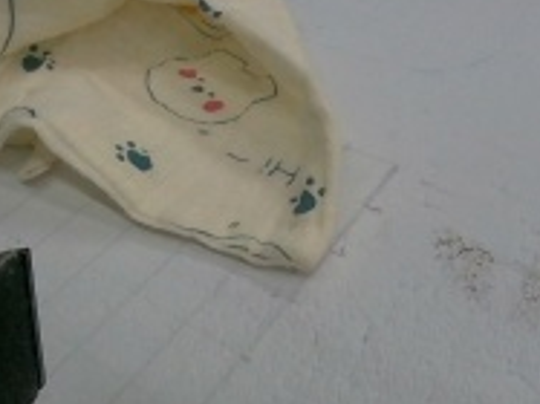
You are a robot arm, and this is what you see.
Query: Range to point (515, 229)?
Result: About 20.4 cm.
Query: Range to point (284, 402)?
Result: About 15.7 cm.
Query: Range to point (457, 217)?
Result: About 20.7 cm.
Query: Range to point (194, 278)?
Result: About 18.7 cm.
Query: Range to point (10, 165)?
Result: About 22.5 cm.
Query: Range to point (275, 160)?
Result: About 22.8 cm.
